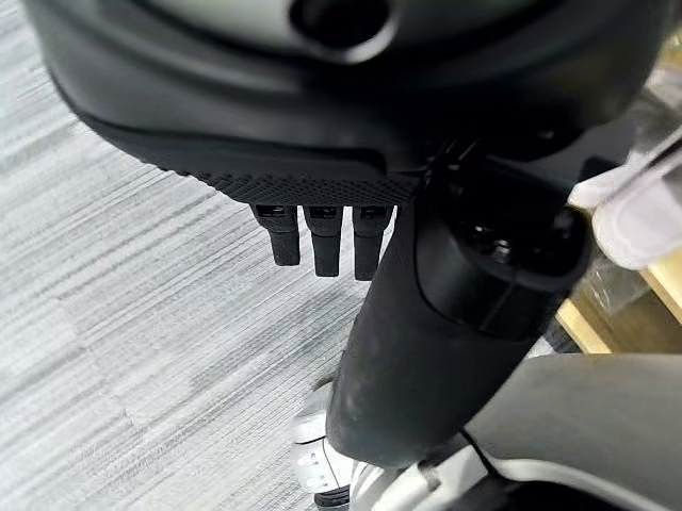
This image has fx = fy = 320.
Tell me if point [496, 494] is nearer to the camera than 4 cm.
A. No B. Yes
A.

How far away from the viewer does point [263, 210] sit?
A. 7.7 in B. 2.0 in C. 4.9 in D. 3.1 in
C.

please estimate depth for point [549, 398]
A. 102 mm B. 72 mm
A.

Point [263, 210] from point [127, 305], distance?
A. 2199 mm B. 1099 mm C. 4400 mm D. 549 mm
D.

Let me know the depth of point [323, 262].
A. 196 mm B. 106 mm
A.

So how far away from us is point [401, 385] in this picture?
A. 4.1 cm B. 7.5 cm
B.

